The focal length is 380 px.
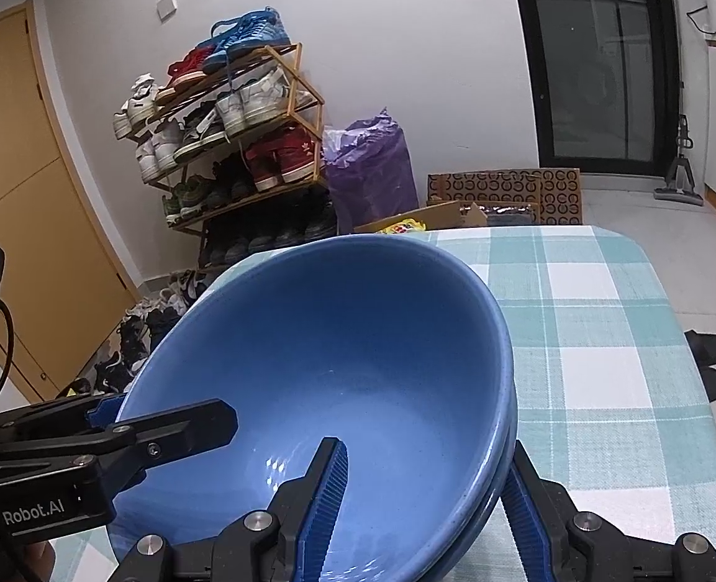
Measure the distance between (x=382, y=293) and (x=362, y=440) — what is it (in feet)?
0.229

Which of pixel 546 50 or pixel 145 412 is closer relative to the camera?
pixel 145 412

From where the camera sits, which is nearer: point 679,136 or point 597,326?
point 597,326

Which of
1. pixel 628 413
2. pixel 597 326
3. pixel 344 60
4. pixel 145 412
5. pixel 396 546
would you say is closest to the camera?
pixel 396 546

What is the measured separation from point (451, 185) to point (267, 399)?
1106mm

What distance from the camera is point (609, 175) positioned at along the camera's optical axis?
1.524 meters

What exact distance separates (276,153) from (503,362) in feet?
3.610

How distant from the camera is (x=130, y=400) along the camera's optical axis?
6.11 inches

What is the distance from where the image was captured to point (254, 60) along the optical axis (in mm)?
984

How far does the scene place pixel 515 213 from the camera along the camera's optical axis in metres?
1.067

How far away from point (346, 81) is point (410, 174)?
385mm

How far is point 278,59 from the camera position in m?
0.923

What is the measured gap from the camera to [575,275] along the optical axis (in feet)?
1.283

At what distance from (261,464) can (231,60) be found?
1090 millimetres

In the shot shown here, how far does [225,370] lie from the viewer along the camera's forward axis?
0.192m

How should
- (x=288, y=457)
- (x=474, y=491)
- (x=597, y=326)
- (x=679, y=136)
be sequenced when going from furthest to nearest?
1. (x=679, y=136)
2. (x=597, y=326)
3. (x=288, y=457)
4. (x=474, y=491)

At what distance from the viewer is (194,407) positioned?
0.437 feet

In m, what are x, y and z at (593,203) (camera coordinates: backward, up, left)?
(-1.478, 0.447, -1.050)

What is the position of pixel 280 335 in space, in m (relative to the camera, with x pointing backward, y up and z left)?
(-0.201, -0.023, 0.041)

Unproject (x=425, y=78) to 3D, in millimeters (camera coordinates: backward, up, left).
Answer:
(-1040, 669, -178)

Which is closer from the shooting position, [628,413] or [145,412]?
[145,412]

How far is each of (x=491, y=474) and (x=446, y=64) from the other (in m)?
1.200

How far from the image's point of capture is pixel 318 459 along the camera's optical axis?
10.0 centimetres
